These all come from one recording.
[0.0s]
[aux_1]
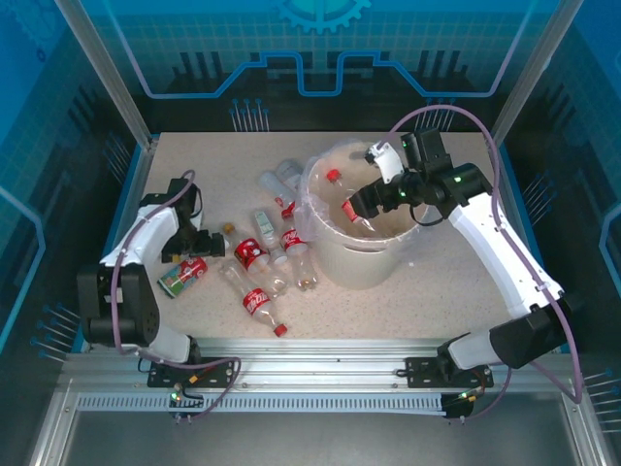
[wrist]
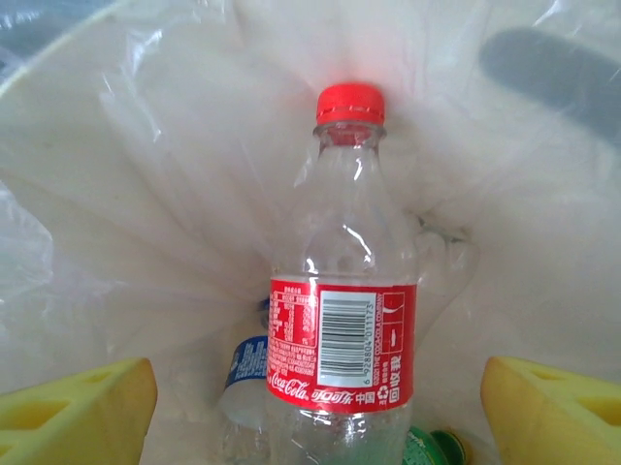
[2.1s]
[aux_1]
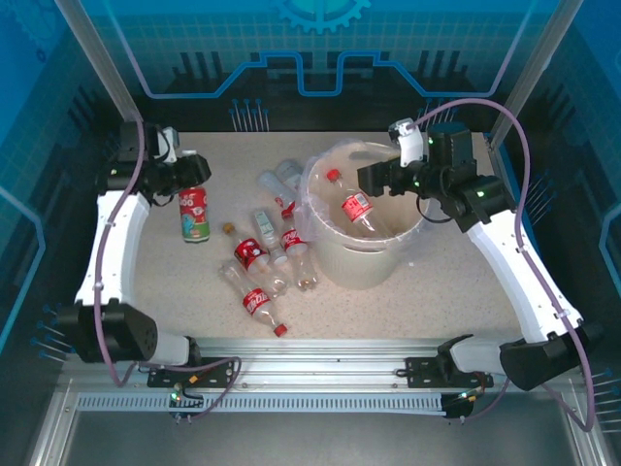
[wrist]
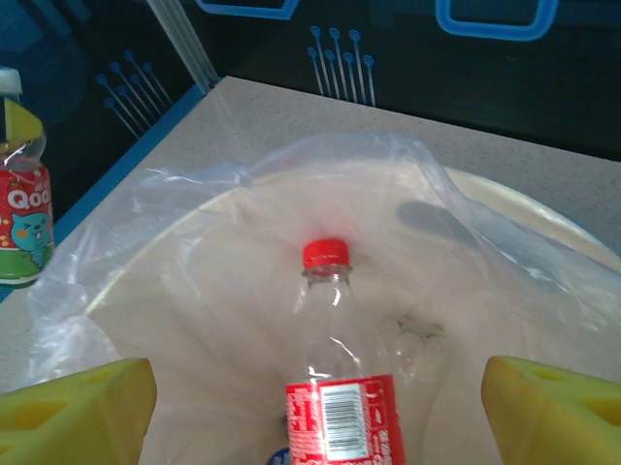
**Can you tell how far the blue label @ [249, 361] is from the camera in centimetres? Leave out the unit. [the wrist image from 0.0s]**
25.8

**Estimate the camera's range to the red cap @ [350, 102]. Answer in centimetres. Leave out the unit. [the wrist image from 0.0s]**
15.9

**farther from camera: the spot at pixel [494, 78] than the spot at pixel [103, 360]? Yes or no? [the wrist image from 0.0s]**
No

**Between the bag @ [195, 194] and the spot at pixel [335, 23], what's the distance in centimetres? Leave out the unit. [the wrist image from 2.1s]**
49.1

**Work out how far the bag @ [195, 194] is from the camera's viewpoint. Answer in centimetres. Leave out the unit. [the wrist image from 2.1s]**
19.7

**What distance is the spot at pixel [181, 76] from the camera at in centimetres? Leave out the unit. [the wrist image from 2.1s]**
83.5

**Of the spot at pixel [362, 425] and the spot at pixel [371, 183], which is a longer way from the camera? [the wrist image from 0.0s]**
spot at pixel [371, 183]

